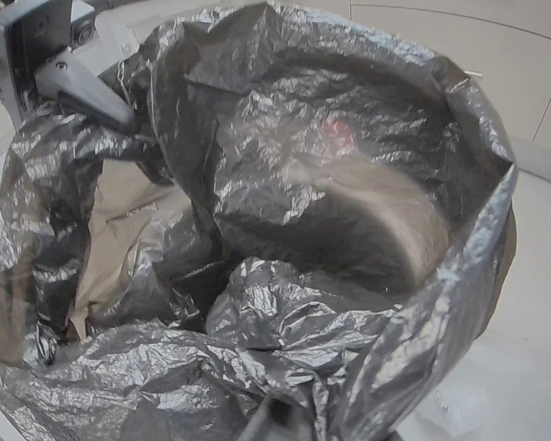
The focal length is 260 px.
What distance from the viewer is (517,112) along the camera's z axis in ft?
1.219

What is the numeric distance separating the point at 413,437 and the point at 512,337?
0.214 metres

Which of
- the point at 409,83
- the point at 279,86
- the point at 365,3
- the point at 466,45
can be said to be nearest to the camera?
the point at 409,83

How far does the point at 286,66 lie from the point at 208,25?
0.055 m

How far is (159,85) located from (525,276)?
0.568m

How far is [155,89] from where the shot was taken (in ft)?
0.429

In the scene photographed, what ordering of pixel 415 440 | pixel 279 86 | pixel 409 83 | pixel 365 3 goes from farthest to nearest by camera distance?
1. pixel 365 3
2. pixel 415 440
3. pixel 279 86
4. pixel 409 83

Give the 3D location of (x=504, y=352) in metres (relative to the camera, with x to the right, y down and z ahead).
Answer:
(0.330, 0.201, 0.272)

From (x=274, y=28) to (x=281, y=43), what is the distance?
0.035 ft

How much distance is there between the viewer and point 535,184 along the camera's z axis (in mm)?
444

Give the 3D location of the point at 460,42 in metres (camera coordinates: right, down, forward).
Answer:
(0.348, -0.350, 0.367)

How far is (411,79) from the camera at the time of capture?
0.095 metres

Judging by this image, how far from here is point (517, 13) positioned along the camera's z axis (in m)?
0.257

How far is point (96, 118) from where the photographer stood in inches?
5.25

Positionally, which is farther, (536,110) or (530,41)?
(536,110)

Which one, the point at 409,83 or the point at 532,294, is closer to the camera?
the point at 409,83

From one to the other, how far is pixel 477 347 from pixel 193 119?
1.472ft

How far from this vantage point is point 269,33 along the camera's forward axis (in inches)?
4.95

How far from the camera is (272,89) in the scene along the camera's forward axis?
0.457ft

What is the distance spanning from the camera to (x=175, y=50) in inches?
5.21

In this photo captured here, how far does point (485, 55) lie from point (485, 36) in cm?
3.9

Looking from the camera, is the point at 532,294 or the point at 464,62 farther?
the point at 464,62

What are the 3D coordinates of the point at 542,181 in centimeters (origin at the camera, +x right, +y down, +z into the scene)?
(65.6, -9.7, 44.5)
